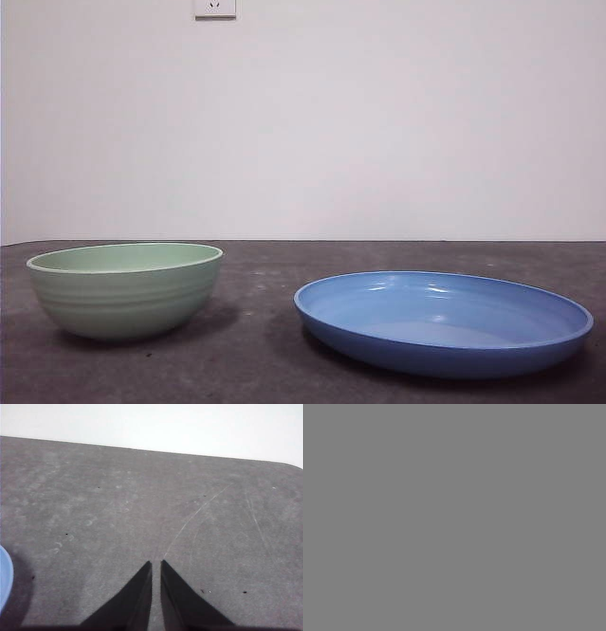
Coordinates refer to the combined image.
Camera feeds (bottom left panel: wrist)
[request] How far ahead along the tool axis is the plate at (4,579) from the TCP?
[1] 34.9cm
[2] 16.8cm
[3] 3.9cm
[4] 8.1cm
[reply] 4
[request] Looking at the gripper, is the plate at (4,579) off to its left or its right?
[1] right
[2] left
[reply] 2
